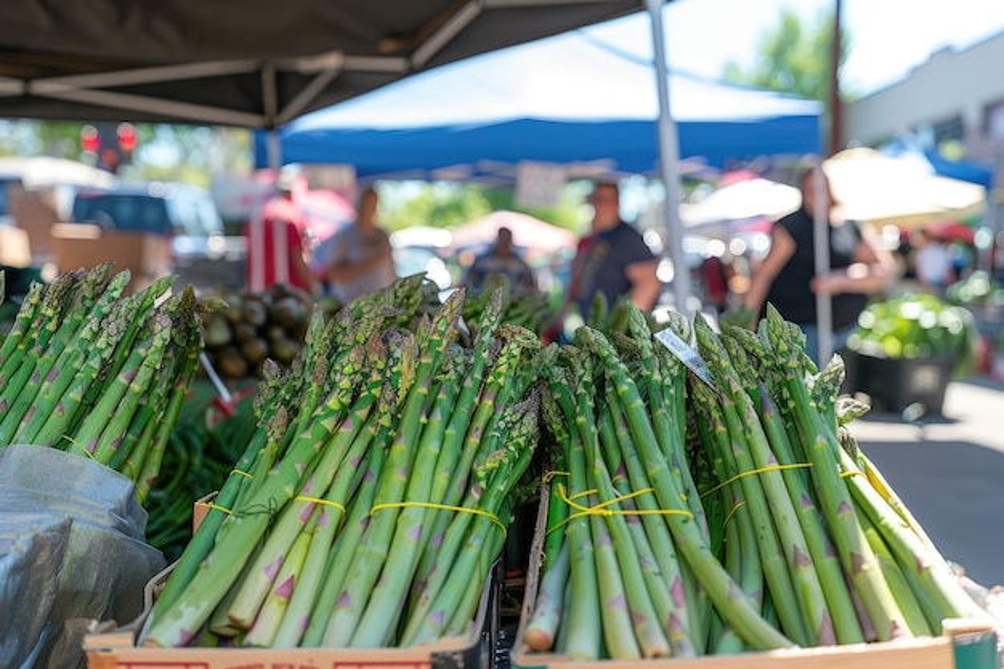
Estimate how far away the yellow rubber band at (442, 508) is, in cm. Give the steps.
Endpoints: (372, 507), (505, 526)
Physical size ≈ 28.0 cm
Size in the image = sqrt((505 - 372)^2 + (526 - 507)^2) = 134 px
Focal length ≈ 910 px
Depth = focal length * physical size / size in the image = 910 * 28.0 / 134 = 190.1 cm
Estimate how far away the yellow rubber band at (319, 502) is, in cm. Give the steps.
Endpoints: (296, 496), (345, 509)
Physical size ≈ 10.5 cm
Size in the image = sqrt((345 - 296)^2 + (509 - 496)^2) = 51 px
Depth = focal length * physical size / size in the image = 910 * 10.5 / 51 = 187.4 cm
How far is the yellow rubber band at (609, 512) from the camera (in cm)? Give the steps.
Endpoints: (548, 530), (693, 515)
Physical size ≈ 30.0 cm
Size in the image = sqrt((693 - 548)^2 + (530 - 515)^2) = 146 px
Depth = focal length * physical size / size in the image = 910 * 30.0 / 146 = 187.0 cm
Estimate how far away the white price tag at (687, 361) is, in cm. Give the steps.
Endpoints: (655, 333), (720, 393)
Physical size ≈ 21.5 cm
Size in the image = sqrt((720 - 655)^2 + (393 - 333)^2) = 88 px
Depth = focal length * physical size / size in the image = 910 * 21.5 / 88 = 222.3 cm
